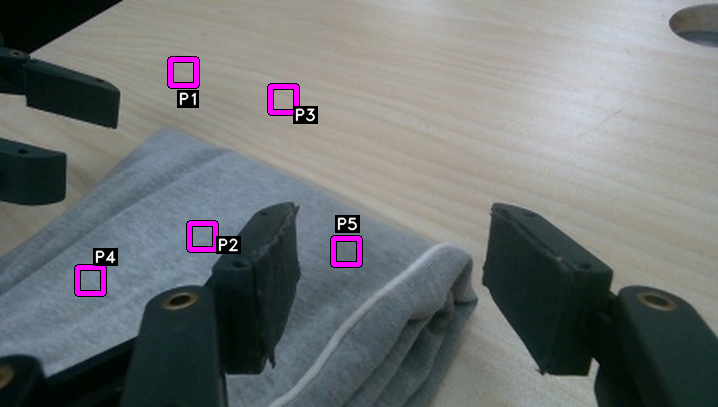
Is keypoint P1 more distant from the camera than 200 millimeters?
Yes
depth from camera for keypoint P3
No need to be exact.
256 millimeters
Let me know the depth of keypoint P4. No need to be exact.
154 millimeters
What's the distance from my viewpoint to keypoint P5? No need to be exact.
133 millimeters
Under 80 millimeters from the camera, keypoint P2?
No
